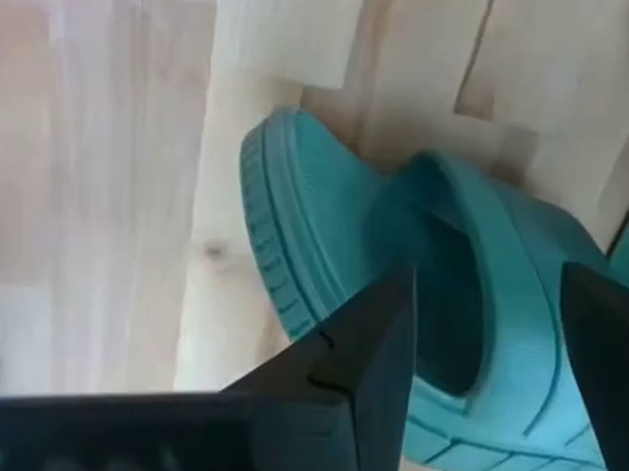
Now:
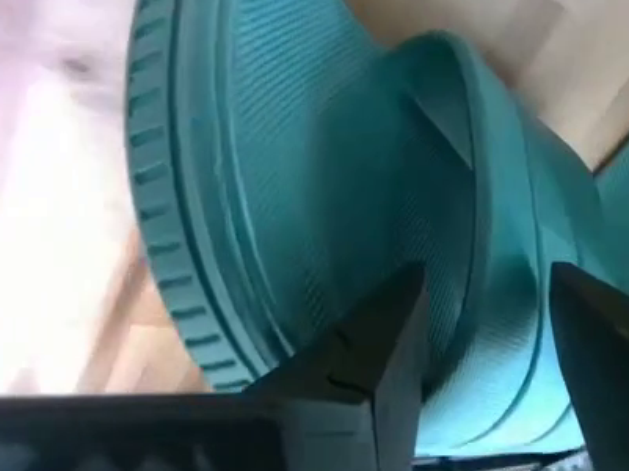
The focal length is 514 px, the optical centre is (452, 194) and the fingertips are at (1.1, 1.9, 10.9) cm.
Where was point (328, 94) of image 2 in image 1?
[363, 214]
